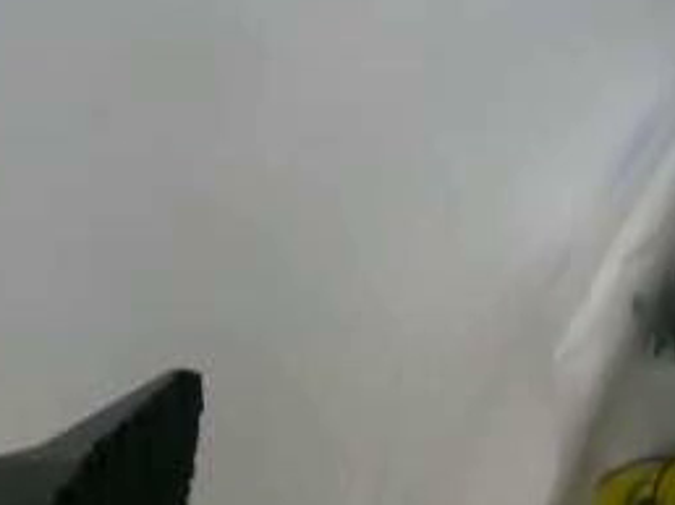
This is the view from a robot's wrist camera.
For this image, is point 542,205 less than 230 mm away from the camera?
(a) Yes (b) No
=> (b) No
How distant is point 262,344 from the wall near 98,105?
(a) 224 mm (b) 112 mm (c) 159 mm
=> (b) 112 mm
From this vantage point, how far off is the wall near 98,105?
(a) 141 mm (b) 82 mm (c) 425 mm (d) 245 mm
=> (c) 425 mm
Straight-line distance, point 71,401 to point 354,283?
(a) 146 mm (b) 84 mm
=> (a) 146 mm
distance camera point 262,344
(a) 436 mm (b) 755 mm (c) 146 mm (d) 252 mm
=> (a) 436 mm
